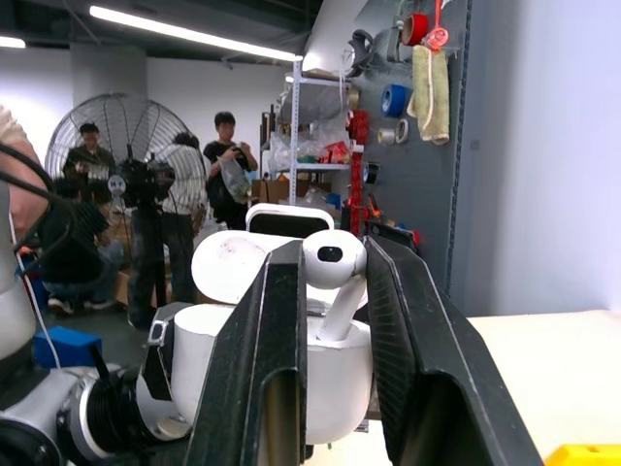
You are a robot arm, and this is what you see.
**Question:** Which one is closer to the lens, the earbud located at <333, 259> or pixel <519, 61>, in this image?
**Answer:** the earbud located at <333, 259>

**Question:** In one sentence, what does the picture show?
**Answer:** A robotic gripper holds a white wireless earbud by its open case in a busy workshop with people in the background.

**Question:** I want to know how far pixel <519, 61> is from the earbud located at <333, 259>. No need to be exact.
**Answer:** 1.13 m

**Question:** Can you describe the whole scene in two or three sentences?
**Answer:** Two dark gripper fingers hold a white earbud in front of an open white case, beside a pale tabletop. Behind them, several people stand or crouch in a workshop-like room with a large round fan. Rolls of tape and a cloth hang on a grey panel next to a cluttered shelf.

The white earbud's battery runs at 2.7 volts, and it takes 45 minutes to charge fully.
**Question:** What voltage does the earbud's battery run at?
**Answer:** 2.7 volts

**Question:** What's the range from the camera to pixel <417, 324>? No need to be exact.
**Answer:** 0.06 m

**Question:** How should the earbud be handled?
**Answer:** Grip it gently so that it isn't scratched, crushed or dropped.

